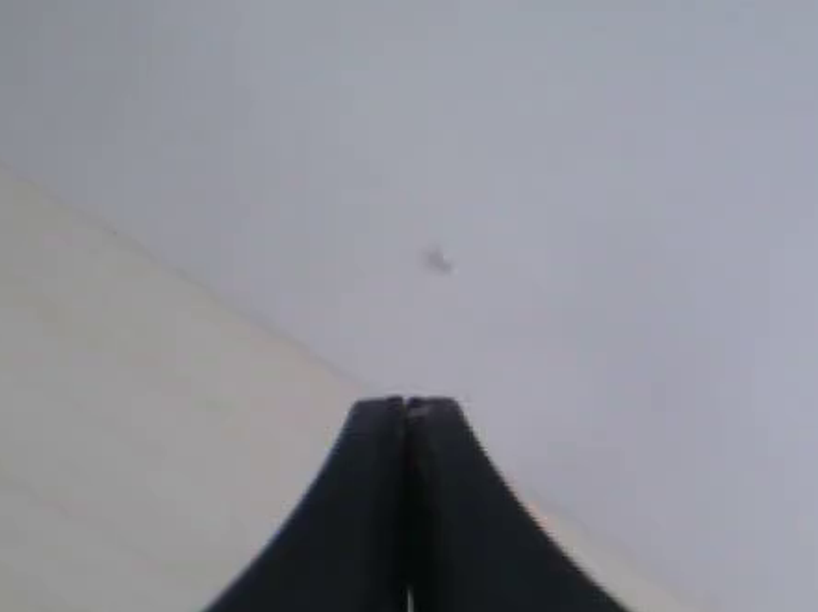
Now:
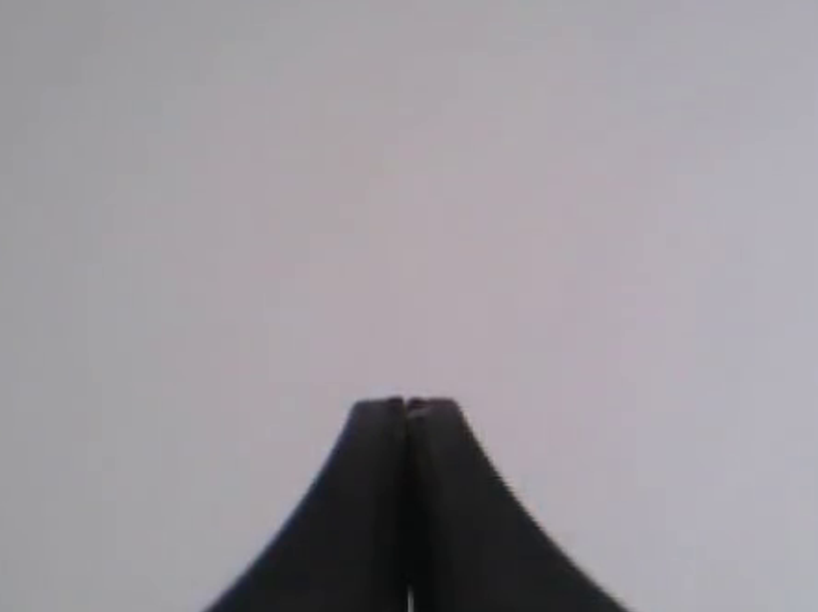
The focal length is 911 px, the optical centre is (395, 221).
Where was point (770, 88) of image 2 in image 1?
out of view
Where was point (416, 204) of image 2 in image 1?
out of view
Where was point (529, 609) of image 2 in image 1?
on the gripper
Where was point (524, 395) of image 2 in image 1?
out of view
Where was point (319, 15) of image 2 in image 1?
out of view
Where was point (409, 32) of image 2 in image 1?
out of view
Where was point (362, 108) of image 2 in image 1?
out of view
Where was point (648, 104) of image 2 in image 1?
out of view
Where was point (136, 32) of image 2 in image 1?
out of view
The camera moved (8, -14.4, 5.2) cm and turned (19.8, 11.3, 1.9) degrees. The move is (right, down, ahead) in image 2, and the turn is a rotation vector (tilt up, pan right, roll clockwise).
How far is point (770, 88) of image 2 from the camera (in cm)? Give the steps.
Match in image 1: out of view, so can't triangulate
Estimated depth: about 49.6 cm
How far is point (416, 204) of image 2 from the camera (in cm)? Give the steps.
Match in image 1: out of view, so can't triangulate
Estimated depth: about 50.6 cm
